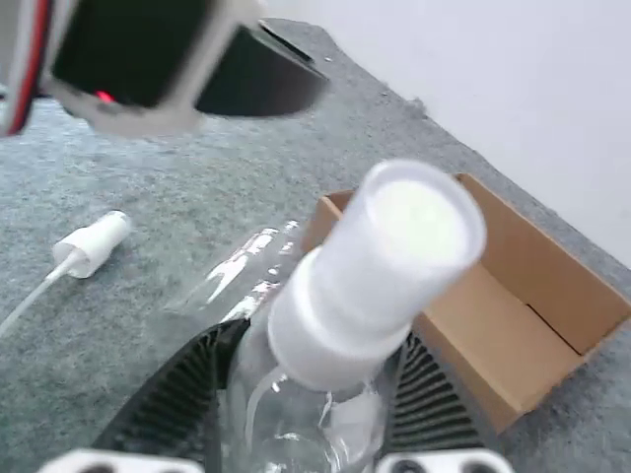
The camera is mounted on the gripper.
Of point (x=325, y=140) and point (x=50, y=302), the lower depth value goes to point (x=50, y=302).
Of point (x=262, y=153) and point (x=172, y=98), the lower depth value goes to point (x=172, y=98).
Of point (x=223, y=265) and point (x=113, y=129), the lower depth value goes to point (x=113, y=129).
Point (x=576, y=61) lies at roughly 17.1 inches from the camera.
